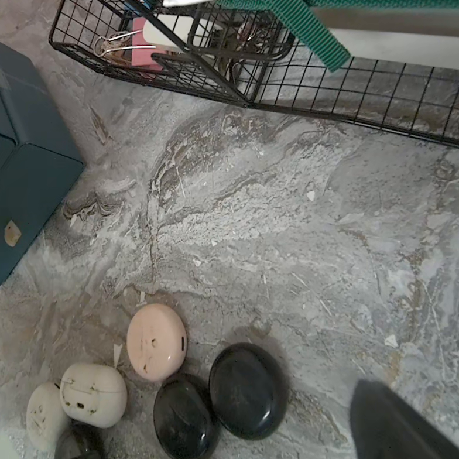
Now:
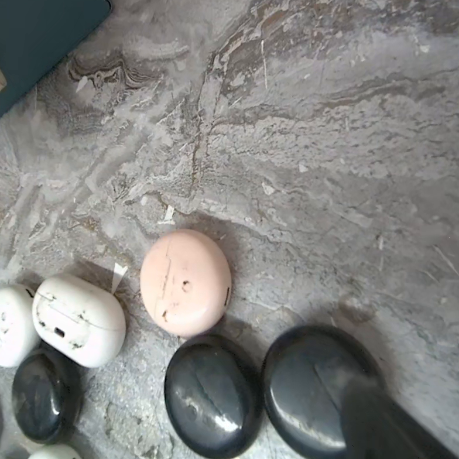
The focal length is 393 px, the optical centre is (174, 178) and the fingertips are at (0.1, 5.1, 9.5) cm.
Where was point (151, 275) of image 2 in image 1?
[132, 342]
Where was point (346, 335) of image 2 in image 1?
[257, 347]
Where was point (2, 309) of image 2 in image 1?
[38, 403]
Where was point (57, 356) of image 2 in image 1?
[82, 428]
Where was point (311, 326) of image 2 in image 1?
[234, 346]
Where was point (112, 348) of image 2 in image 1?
[117, 406]
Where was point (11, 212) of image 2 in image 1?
[37, 328]
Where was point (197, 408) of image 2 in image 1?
[176, 431]
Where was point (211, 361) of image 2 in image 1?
[180, 393]
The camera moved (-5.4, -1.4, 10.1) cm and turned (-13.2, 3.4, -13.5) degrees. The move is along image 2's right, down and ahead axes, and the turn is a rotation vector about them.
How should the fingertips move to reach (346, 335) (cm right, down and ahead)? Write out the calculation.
Same point in image 1: (257, 347)
Lens distortion: small
With the camera's turn undone = (257, 347) rotated by (13.2, -3.4, 13.5) degrees = (200, 258)
Disparity in x = 200 - 346 = -146 px
Pixels from centre = 200 - 174 = 26 px
Depth = (focal length * move right - pixels from centre * move ahead) / disparity = (393 * (-5.4) - 26 * 10.1) / (-146) = (-2122.2 - 262.6) / (-146) = -2384.8 / (-146) = 16.3 cm
Right of the camera: about 7.2 cm
Down from the camera: about 6.1 cm
Offset = (right, down, depth) - fingertips = (7.2, 6.1, 16.3) - (0.1, 5.1, 9.5) = (7.1, 1.0, 6.8) cm
Between the fingers? no
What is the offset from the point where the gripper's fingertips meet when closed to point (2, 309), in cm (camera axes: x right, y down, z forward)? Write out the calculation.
Same point in image 1: (38, 403)
Lens distortion: small, but non-square pixels can throw off triangulation
Depth by eye: about 26.2 cm
Right of the camera: about -11.5 cm
Down from the camera: about 8.1 cm
Offset = (right, down, depth) - fingertips = (-11.5, 8.1, 26.2) - (0.1, 5.1, 9.5) = (-11.6, 3.0, 16.7) cm
Between the fingers? no
